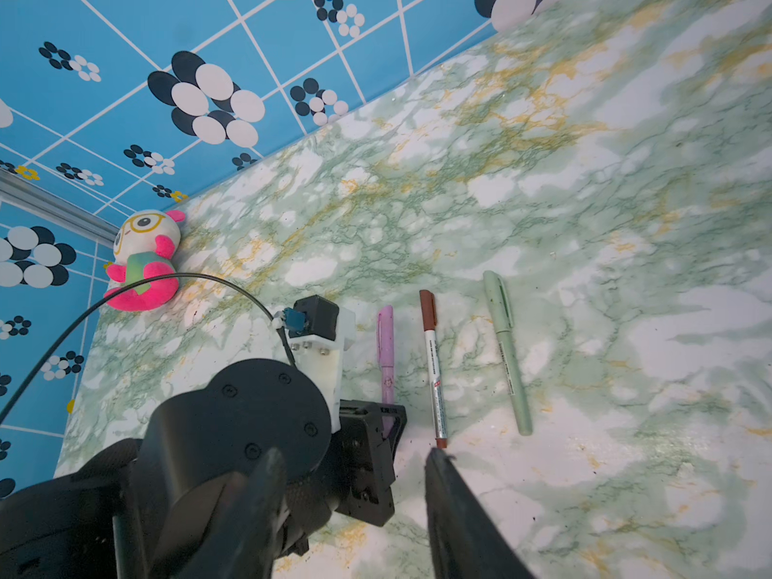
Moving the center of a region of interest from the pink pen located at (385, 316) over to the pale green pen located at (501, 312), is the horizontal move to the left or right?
Right
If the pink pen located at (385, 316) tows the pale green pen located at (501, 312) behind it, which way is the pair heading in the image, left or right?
Left
